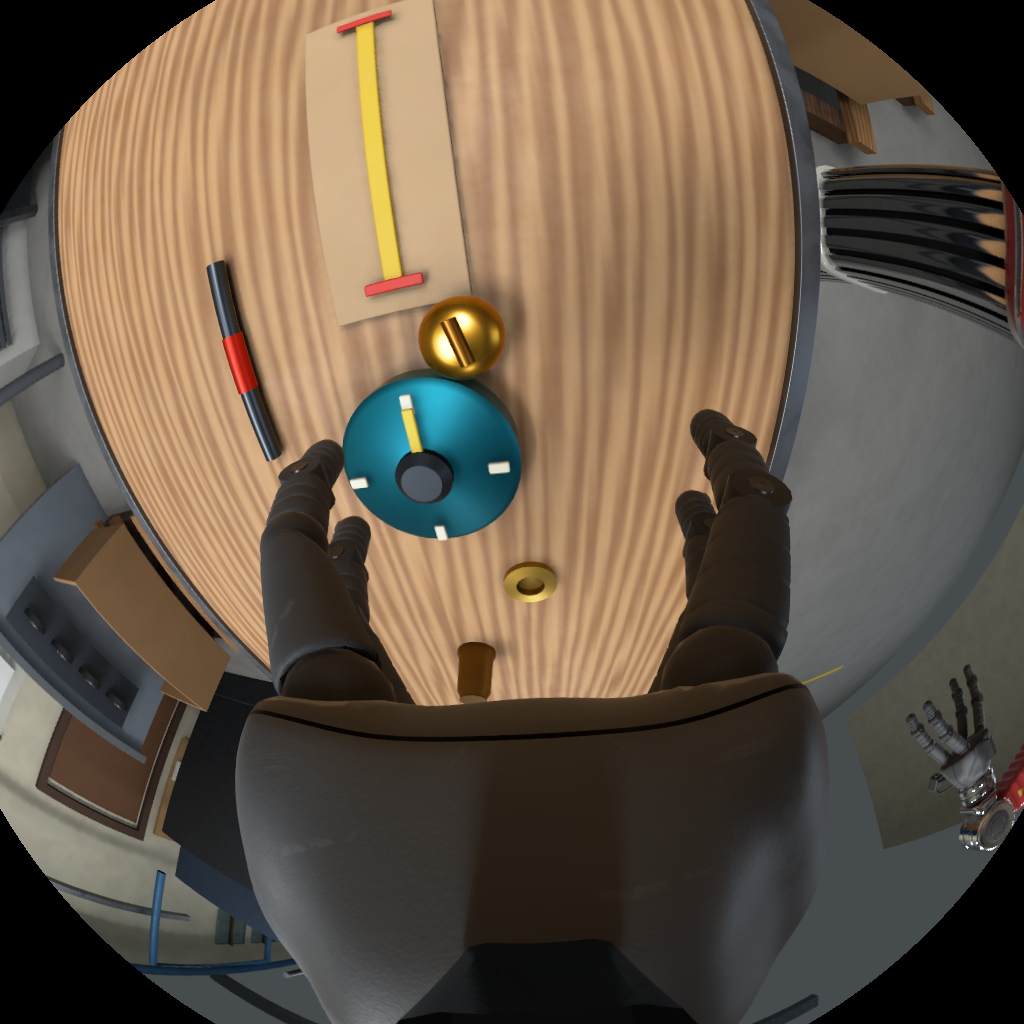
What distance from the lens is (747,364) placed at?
27.5cm

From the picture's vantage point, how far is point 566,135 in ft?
0.538

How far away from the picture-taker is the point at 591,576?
1.461 ft

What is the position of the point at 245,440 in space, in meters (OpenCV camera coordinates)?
(-0.305, -0.082, 0.324)

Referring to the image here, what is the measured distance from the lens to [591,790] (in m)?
0.024

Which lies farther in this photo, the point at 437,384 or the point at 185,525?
the point at 185,525

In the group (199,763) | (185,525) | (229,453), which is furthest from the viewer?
(199,763)

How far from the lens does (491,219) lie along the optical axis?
21.3 cm

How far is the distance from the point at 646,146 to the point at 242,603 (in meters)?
0.837

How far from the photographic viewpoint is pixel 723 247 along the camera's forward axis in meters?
0.211

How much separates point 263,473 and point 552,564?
37.0 cm

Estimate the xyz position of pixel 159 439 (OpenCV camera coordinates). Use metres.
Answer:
(-0.484, -0.099, 0.311)

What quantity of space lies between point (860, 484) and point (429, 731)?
2367mm

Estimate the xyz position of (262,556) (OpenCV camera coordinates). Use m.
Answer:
(-0.057, 0.010, 0.068)

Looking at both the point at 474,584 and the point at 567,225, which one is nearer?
the point at 567,225

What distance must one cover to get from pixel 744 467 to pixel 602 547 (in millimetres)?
344

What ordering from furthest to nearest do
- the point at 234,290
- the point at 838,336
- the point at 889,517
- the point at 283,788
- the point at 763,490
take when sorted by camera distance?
the point at 889,517 → the point at 838,336 → the point at 234,290 → the point at 763,490 → the point at 283,788

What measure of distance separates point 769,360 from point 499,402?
27.7cm

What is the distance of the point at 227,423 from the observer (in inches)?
12.17

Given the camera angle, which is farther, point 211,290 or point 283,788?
point 211,290

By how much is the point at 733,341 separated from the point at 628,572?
0.303 m

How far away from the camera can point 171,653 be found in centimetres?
141.1

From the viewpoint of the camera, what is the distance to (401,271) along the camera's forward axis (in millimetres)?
228
